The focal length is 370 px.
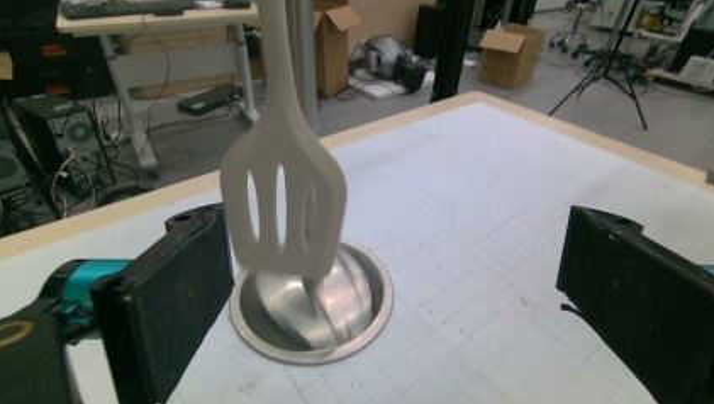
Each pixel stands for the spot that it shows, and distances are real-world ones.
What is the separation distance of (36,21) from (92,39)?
0.25 metres

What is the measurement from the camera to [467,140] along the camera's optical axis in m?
0.61

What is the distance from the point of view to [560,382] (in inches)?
11.02

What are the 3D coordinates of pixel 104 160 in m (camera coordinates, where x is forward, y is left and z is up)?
(1.497, 1.033, 0.170)

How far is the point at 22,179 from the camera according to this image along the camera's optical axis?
124.7 cm

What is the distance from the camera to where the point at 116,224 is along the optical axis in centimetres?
41.4

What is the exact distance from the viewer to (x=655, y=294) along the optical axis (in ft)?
0.22

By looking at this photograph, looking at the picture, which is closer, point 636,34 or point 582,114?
point 582,114

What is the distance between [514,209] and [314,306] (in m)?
0.28

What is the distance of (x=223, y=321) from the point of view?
1.040ft

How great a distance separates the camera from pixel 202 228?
0.264 feet

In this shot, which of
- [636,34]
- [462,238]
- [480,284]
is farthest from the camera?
[636,34]

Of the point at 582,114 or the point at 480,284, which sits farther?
the point at 582,114

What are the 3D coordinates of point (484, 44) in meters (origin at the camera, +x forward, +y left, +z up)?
(2.651, -0.921, 1.136)

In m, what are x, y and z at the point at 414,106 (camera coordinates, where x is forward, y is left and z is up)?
(2.377, -0.372, 0.619)

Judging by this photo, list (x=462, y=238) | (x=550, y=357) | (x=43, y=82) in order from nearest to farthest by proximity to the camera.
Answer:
(x=550, y=357)
(x=462, y=238)
(x=43, y=82)

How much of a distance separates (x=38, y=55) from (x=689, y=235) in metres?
2.88

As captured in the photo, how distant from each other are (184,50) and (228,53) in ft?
0.69

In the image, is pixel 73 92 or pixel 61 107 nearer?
pixel 61 107

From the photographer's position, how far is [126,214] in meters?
0.43

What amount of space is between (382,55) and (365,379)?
8.549 feet

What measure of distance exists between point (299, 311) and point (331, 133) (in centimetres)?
179.3

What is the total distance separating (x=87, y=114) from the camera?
1.40 m
